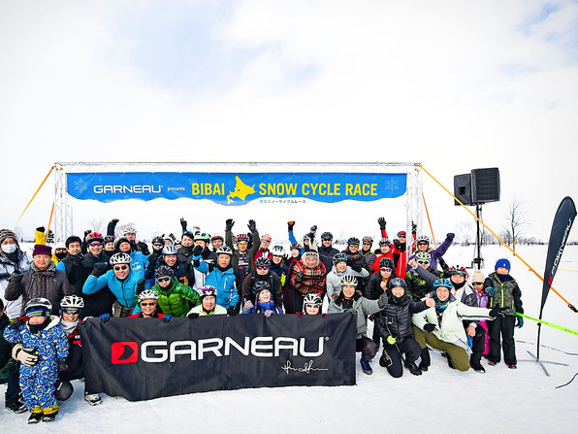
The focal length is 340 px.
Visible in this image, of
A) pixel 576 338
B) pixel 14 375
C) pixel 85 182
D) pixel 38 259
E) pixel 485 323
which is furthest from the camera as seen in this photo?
pixel 85 182

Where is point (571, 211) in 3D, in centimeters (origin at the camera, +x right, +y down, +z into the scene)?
(446, -9, 562)

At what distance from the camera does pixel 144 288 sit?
4.90 metres

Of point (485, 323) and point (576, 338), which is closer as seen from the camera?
point (485, 323)

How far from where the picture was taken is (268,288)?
511 centimetres

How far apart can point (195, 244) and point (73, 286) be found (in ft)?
6.94

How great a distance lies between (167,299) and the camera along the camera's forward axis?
4.58m

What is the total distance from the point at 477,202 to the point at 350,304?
418 centimetres

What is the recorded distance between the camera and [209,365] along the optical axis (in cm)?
420

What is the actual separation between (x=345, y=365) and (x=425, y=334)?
1629 mm

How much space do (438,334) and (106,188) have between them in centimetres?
781

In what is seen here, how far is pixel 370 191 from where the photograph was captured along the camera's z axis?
8.66 metres

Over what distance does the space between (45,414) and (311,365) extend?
313 cm

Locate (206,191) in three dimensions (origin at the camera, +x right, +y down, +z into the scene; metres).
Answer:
(-2.10, -0.63, 8.31)

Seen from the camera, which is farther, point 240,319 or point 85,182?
point 85,182

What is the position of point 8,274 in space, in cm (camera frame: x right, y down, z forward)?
(-411, 84, 464)

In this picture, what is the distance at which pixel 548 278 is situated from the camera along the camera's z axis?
220 inches

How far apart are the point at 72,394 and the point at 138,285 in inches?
60.5

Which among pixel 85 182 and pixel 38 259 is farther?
pixel 85 182

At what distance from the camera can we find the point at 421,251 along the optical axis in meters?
6.57

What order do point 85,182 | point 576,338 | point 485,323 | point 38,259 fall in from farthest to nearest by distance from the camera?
point 85,182 > point 576,338 > point 485,323 > point 38,259

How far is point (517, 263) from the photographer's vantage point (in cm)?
2281

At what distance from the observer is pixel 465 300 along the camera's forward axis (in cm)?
557
